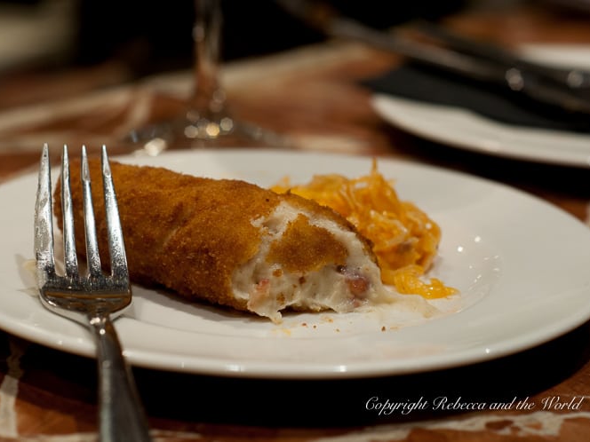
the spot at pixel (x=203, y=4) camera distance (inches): 19.2
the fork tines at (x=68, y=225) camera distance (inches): 12.5
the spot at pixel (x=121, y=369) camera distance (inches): 10.0
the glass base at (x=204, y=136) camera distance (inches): 19.8
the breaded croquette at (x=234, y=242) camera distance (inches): 12.1
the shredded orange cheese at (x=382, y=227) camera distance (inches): 13.6
